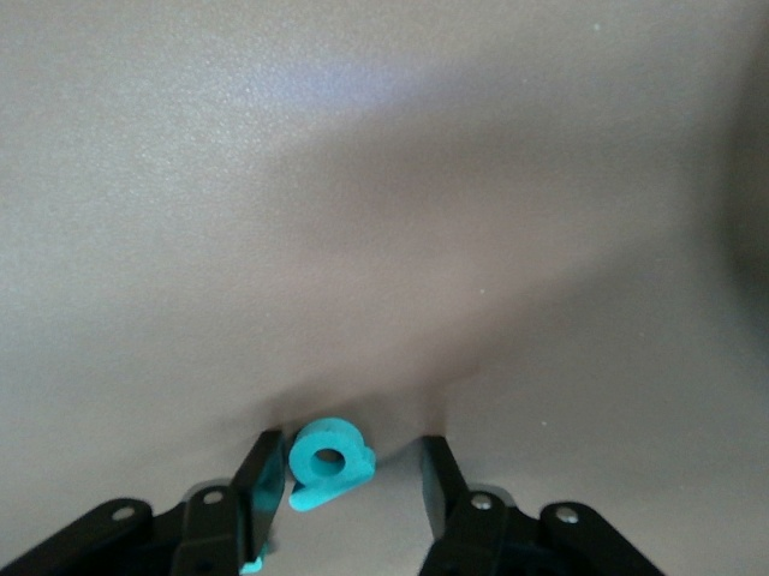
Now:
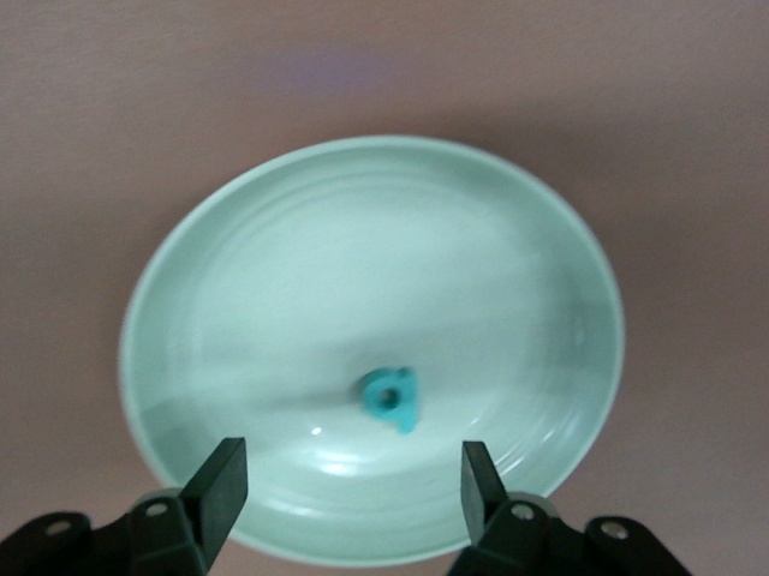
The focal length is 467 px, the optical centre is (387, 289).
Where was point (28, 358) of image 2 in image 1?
[587, 200]
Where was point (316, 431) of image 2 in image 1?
out of view
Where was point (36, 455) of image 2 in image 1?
[580, 372]
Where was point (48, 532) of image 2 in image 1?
on the gripper
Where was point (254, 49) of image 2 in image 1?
out of view
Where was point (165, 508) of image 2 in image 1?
on the gripper
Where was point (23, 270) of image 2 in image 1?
[598, 38]
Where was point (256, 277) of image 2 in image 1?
out of view
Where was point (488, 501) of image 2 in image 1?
on the gripper
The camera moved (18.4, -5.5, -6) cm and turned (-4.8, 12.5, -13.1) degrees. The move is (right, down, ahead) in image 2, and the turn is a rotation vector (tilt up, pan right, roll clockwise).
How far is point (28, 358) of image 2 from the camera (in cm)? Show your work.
Match in image 1: (587, 200)
Lens distortion: small
Corrected for the turn = (587, 200) rotated by (4.8, -12.5, 13.1) degrees = (496, 201)
Shift in x = 496 − 28 = 468 px
Pixels from centre = 496 − 387 = 109 px
Depth = (focal length × move right − pixels from centre × move ahead) ÷ shift = (467 × 18.4 − 109 × (-6)) ÷ 468 = (8592.8 − (-654)) ÷ 468 = 9246.8 ÷ 468 = 19.8 cm
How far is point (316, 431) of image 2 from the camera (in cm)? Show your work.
Match in image 1: out of view, so can't triangulate
Depth by eye ≈ 21.7 cm
